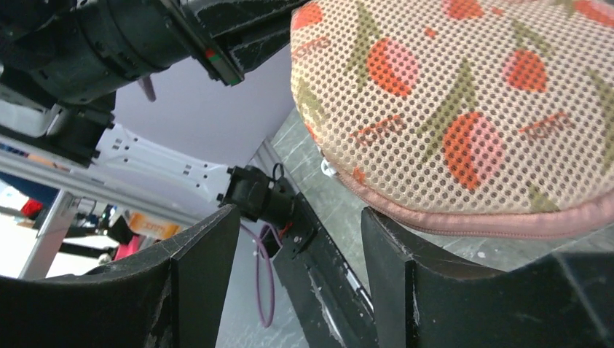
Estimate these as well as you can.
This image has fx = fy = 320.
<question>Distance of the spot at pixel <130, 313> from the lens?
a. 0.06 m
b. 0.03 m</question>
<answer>a</answer>
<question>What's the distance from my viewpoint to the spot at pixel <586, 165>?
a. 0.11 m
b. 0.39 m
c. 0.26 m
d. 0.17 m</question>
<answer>a</answer>
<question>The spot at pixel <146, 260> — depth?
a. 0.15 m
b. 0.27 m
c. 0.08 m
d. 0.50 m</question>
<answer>c</answer>
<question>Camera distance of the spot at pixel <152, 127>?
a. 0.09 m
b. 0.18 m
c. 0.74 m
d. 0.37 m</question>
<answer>c</answer>
